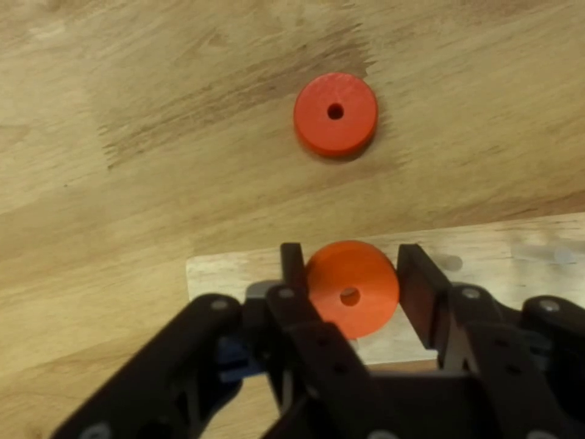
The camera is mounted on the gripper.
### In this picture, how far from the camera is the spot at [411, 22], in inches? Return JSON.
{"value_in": 8.2}

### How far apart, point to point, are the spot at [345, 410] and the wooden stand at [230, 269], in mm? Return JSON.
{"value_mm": 137}

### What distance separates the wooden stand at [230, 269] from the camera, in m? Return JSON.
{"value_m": 0.207}

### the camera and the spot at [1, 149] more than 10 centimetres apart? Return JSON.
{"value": true}

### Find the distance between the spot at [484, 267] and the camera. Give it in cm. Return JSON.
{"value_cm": 20.0}

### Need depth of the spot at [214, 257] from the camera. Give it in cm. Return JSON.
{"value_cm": 20.8}

